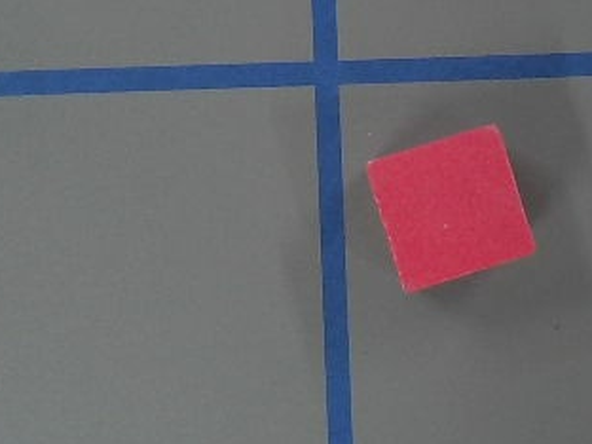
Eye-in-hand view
**Question:** Do you know how wide the red block at column 452, row 211 is? No need to be exact.
**Answer:** 0.05 metres

**Question:** How far away from the viewer does the red block at column 452, row 211 sit? No need to be exact.
**Answer:** 0.31 metres

